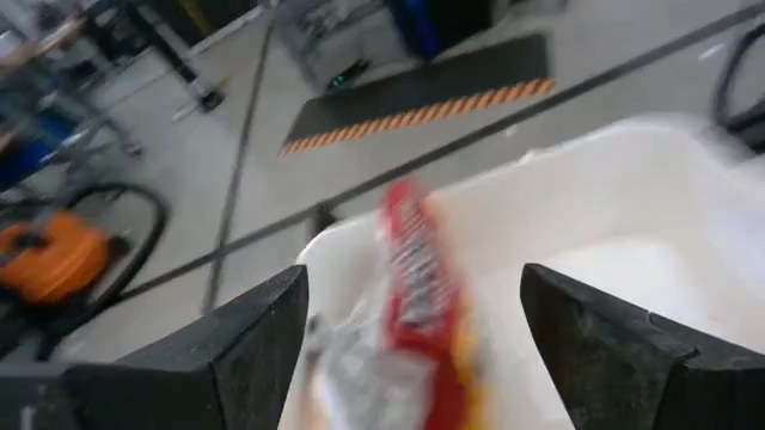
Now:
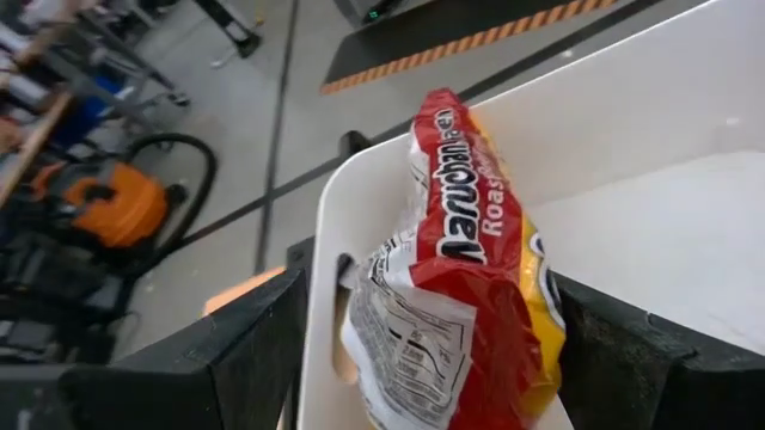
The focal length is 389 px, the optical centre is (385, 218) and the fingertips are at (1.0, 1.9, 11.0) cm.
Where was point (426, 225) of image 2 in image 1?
[391, 304]
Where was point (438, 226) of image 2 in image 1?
[400, 305]
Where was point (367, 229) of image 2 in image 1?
[335, 297]
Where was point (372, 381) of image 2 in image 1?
[343, 427]
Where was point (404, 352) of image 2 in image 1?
[371, 405]
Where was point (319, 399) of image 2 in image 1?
out of view
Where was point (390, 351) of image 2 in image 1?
[358, 404]
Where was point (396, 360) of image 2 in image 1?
[363, 410]
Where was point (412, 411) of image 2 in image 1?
out of view
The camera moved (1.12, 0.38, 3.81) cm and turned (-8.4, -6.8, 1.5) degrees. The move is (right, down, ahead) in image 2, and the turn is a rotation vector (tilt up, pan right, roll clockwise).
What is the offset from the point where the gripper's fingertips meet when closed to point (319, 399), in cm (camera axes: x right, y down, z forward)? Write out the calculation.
In image 1: out of view, so can't triangulate
Depth by eye ≈ 13.6 cm
Right of the camera = (x - centre x) · depth / focal length = (319 - 385) · 13.6 / 389 = -2.3 cm
Down from the camera = (y - centre y) · depth / focal length = (399 - 218) · 13.6 / 389 = 6.3 cm
From the fingertips = (right, down, depth) - fingertips = (-2.3, 6.3, 13.6) - (1.0, 1.9, 11.0) = (-3.3, 4.4, 2.6) cm
If I closed now, would that point be between the fingertips? no
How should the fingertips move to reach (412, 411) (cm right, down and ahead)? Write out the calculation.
In image 1: out of view, so can't triangulate
Depth by eye ≈ 9.6 cm
Right of the camera = (x - centre x) · depth / focal length = (412 - 385) · 9.6 / 389 = 0.7 cm
Down from the camera = (y - centre y) · depth / focal length = (411 - 218) · 9.6 / 389 = 4.8 cm
From the fingertips = (right, down, depth) - fingertips = (0.7, 4.8, 9.6) - (1.0, 1.9, 11.0) = (-0.3, 2.9, -1.4) cm
If I closed now, would that point be between the fingertips? no
